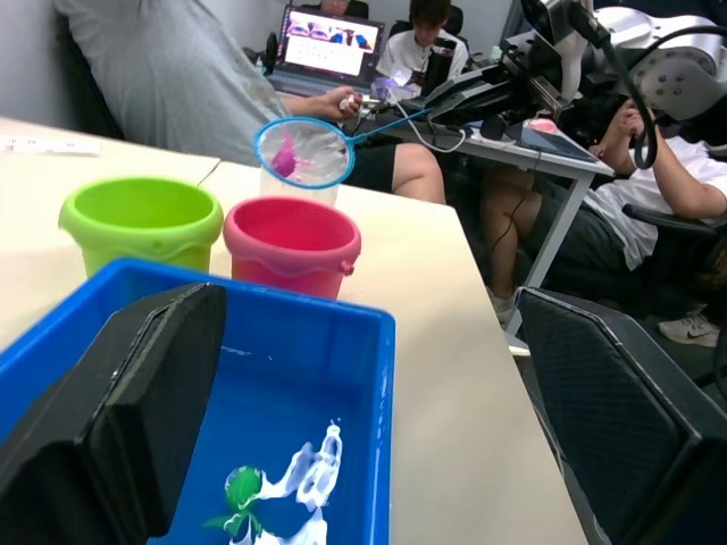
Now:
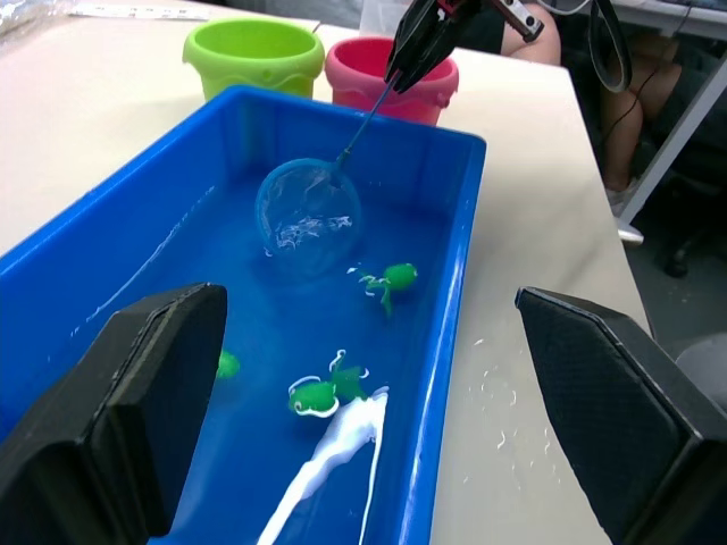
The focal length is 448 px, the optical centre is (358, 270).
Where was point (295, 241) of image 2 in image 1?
hidden
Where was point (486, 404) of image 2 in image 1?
out of view
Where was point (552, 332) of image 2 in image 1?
on the gripper
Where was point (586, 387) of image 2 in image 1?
on the gripper
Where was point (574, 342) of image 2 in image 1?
on the gripper
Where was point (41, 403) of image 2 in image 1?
on the gripper
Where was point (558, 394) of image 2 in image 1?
on the gripper
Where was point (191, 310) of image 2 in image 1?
on the gripper
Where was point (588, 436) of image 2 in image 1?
on the gripper
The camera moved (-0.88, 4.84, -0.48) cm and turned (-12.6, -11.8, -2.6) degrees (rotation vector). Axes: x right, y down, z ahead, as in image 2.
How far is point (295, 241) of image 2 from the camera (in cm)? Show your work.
In image 1: hidden, so can't triangulate
Depth by eye ≈ 28.4 cm
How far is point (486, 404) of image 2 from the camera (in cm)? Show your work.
In image 1: out of view, so can't triangulate
Depth by eye ≈ 23.2 cm
